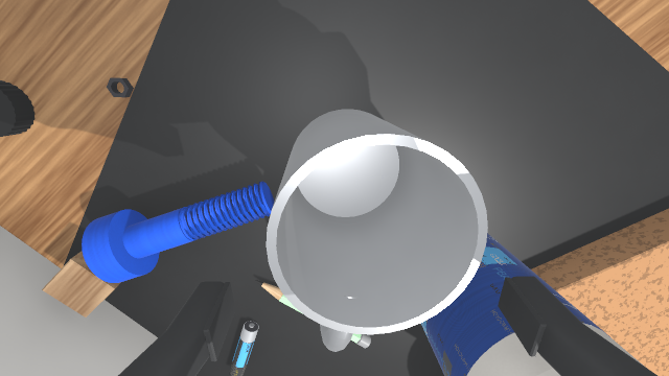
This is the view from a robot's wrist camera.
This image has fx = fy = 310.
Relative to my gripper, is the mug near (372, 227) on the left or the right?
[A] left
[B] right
[B]
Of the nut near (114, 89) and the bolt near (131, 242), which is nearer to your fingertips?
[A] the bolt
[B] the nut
[A]
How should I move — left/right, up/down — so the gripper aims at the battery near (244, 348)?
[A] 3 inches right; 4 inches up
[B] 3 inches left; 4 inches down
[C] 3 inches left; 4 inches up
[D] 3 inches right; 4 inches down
[B]
